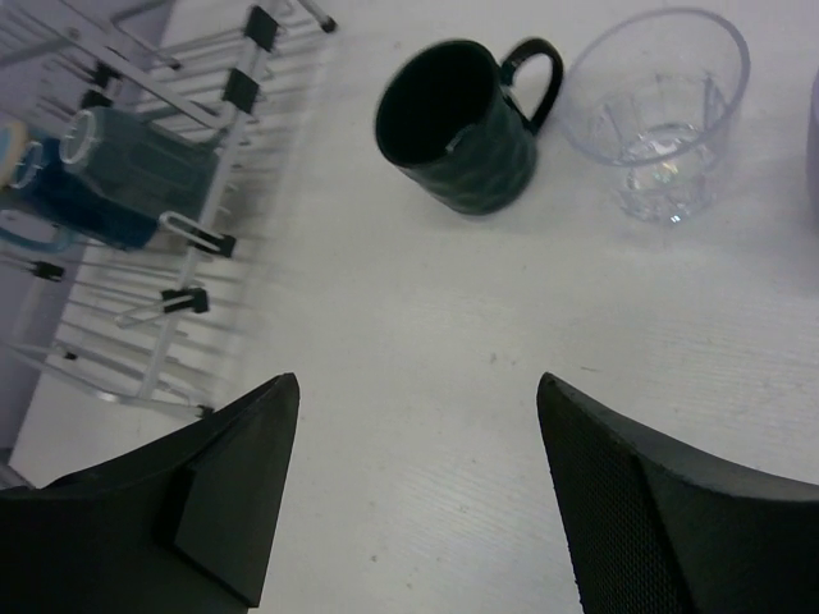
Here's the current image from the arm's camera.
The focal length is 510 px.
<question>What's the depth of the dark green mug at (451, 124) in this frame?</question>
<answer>0.376 m</answer>
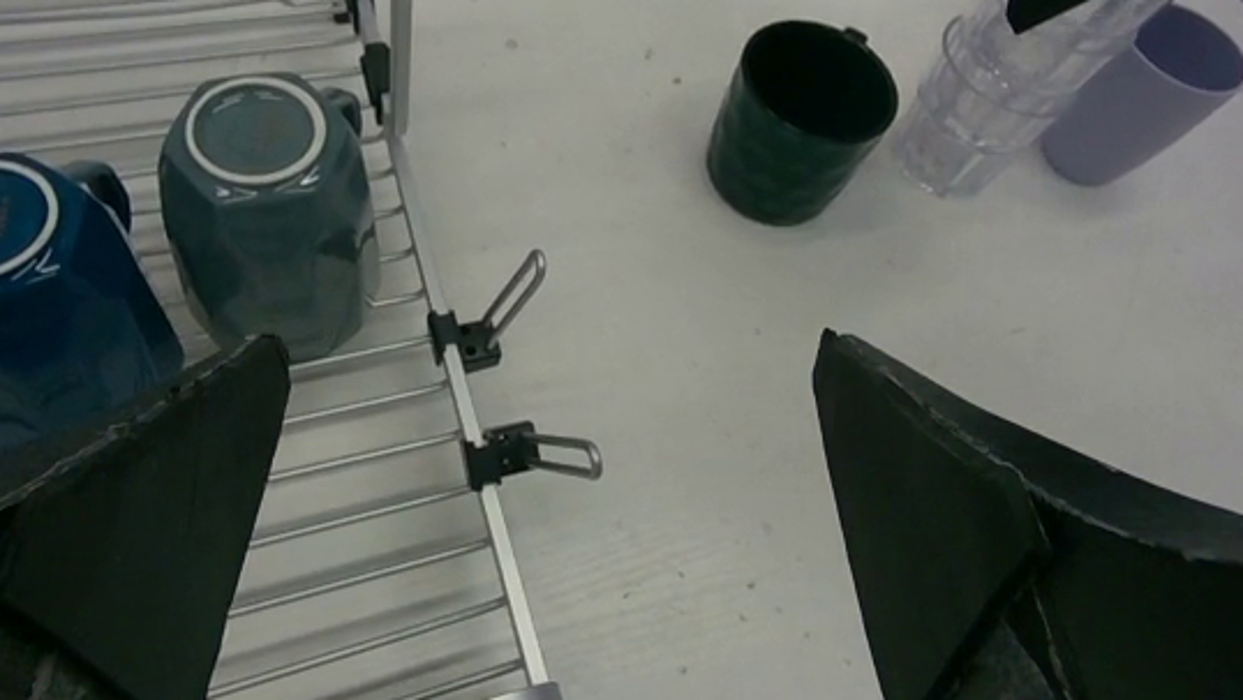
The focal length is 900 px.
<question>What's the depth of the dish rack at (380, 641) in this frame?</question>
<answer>0.367 m</answer>
